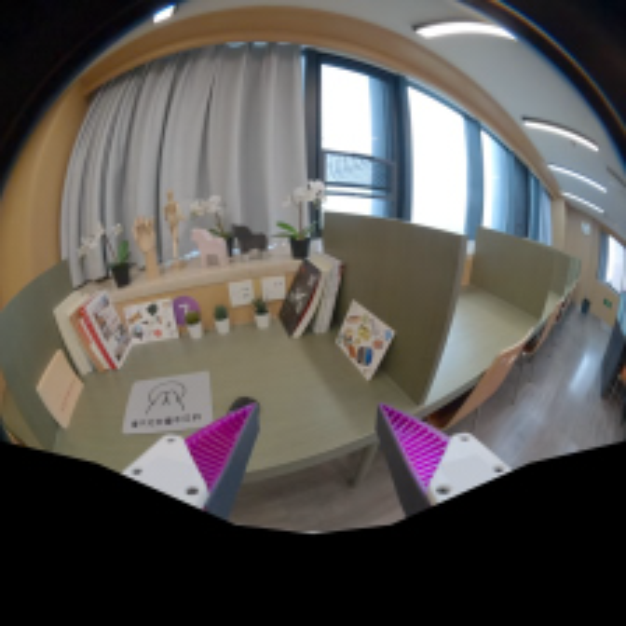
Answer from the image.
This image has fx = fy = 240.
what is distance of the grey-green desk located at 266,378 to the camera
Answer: 61.5 cm.
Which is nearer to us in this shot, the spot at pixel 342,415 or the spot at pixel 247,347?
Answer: The spot at pixel 342,415.
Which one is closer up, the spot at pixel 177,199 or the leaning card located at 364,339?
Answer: The leaning card located at 364,339.
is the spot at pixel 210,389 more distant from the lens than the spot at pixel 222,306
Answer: Nope.
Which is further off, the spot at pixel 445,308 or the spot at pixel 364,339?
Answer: The spot at pixel 364,339.
